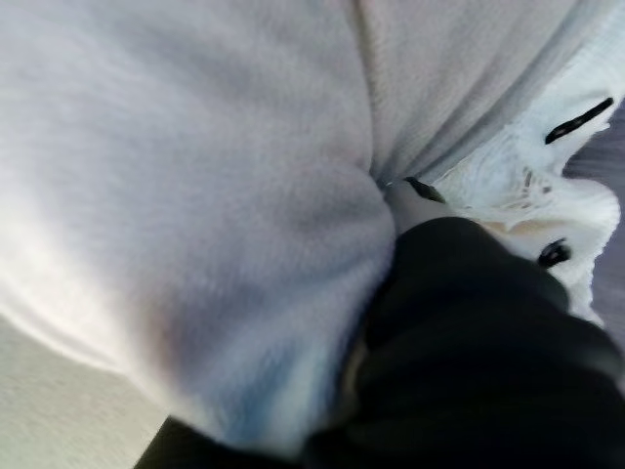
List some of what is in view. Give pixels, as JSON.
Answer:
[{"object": "fabric", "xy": [196, 194]}]

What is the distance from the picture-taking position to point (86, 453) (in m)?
0.371

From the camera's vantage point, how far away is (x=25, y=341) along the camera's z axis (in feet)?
1.098

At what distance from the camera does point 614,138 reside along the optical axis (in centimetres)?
13.7
